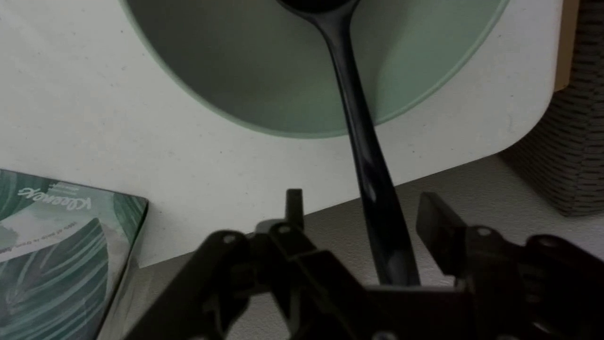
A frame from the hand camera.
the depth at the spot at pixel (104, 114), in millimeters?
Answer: 229 mm
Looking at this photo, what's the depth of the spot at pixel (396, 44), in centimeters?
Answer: 17.7 cm
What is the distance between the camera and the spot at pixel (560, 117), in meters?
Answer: 0.358 m
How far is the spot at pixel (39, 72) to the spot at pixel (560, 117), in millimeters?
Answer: 449 mm
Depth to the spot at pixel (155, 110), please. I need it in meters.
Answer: 0.230 m
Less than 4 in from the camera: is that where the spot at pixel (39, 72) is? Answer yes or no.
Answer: No
